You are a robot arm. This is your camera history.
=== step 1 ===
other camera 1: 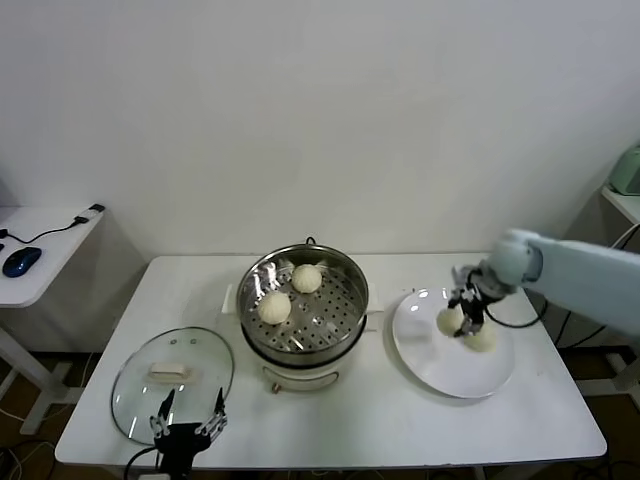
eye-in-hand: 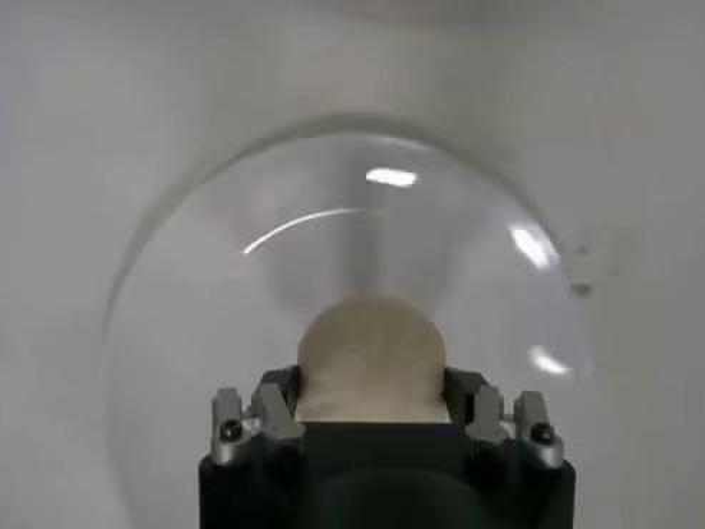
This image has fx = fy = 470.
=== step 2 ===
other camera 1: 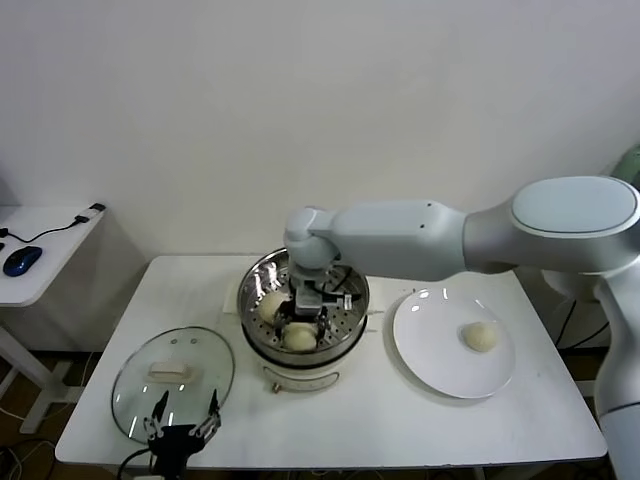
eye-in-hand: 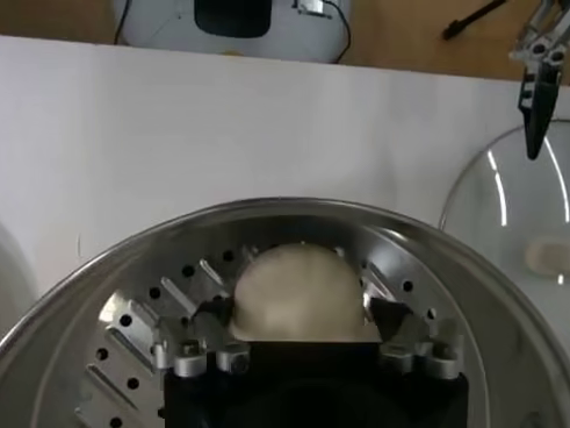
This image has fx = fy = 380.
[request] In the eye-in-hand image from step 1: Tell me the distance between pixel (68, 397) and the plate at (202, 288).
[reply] The distance is about 0.111 m.
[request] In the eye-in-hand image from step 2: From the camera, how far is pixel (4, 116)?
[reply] Estimated at 0.342 m.
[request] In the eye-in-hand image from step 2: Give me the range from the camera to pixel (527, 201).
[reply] Depth: 0.410 m.
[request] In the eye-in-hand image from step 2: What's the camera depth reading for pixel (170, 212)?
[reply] It's about 0.363 m away.
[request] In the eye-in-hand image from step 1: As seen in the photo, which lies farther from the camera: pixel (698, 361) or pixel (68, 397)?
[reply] pixel (698, 361)
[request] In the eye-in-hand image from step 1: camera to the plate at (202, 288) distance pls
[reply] About 0.307 m from the camera.
